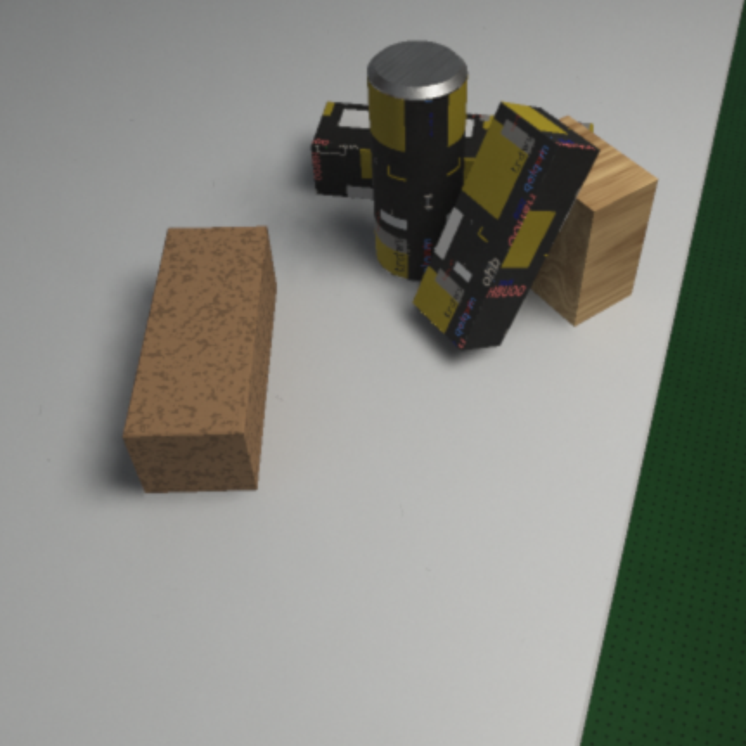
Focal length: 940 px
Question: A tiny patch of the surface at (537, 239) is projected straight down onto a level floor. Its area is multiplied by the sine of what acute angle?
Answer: 0 deg

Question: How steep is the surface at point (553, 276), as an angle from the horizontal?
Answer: 90 deg

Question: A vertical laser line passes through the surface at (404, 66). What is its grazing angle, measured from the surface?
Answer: 90 deg

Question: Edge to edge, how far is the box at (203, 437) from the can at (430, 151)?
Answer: 6.4 cm

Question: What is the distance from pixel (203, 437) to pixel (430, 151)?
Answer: 19.2 cm

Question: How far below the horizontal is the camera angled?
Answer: 49 deg

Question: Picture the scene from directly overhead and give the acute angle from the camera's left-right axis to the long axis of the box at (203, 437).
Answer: 90 deg

